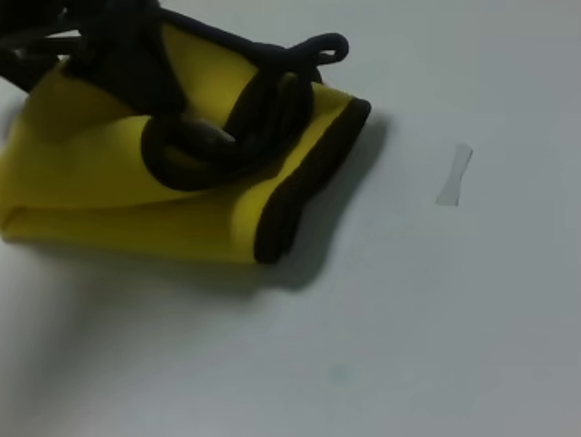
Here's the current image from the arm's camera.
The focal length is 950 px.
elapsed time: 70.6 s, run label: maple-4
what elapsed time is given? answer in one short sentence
the elapsed time is 70.6 s.
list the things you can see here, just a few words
yellow cloth with dark trim, dark gripper, small pale strip, white surface
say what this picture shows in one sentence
a dark gripper is at a yellow cloth item with dark edging above a white surface, with a small pale strip lying off to the right.
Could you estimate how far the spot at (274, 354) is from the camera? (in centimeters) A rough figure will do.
Close to 42 centimetres.
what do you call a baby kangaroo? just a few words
a joey
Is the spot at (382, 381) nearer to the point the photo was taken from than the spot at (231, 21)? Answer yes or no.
Yes
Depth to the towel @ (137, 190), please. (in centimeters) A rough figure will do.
Estimated at 43 centimetres.
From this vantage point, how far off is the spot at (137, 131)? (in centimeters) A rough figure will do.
41 centimetres or so.
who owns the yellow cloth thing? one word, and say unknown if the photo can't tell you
unknown
